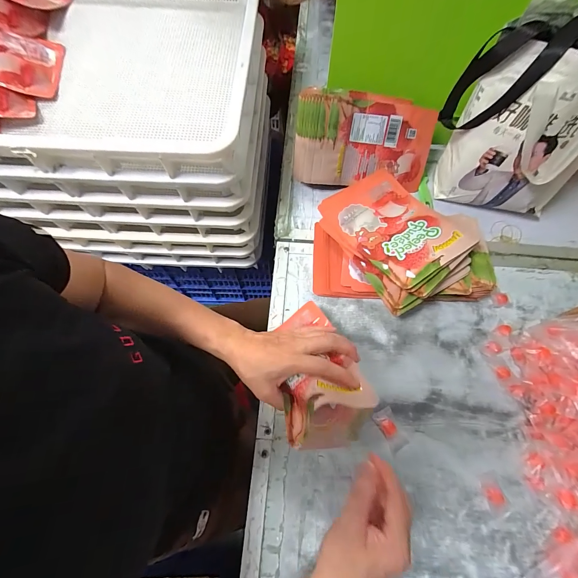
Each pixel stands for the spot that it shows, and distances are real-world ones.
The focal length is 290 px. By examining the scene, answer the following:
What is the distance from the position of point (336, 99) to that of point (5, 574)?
77.6cm

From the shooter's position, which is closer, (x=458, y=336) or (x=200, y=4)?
(x=458, y=336)

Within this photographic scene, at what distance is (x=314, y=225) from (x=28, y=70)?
0.56m

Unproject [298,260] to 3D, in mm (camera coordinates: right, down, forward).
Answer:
(18, -56, 583)

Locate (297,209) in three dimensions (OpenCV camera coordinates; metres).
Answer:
(0.018, -0.172, 0.635)

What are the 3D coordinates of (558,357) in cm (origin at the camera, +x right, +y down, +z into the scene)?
(43.3, 11.0, 46.5)

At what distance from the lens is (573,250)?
0.59 m

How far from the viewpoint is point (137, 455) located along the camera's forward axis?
0.41 meters

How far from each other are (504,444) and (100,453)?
0.58 metres

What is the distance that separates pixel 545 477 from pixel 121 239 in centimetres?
87.7

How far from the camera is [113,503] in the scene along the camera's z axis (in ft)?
1.23

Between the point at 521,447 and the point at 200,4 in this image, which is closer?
the point at 521,447

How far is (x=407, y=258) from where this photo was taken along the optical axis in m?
0.48

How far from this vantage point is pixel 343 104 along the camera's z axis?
551 millimetres

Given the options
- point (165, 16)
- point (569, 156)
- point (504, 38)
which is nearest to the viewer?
point (504, 38)

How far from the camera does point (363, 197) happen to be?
57.1 cm

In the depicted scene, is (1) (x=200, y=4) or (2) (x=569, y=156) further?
(1) (x=200, y=4)

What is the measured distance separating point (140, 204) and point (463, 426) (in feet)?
2.20

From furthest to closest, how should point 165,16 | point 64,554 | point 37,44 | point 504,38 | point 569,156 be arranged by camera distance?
point 165,16 > point 37,44 > point 569,156 > point 504,38 > point 64,554

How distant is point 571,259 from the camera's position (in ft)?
1.90

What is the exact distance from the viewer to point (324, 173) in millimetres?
603

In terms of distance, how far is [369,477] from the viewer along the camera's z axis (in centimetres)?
29.3

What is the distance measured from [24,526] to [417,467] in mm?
497
